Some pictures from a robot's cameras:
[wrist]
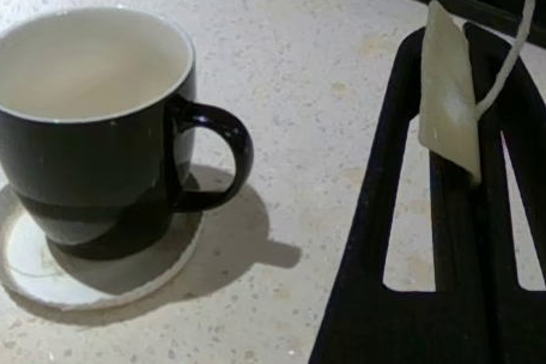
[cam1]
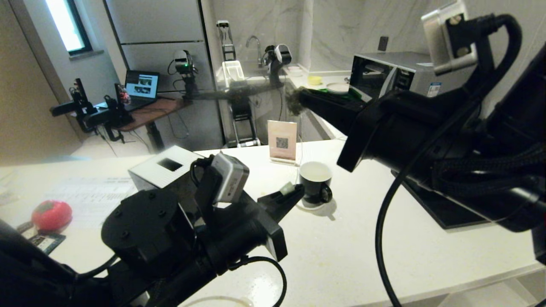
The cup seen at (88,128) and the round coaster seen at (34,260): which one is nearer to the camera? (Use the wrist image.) The cup.
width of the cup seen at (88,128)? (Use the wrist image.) 0.092 metres.
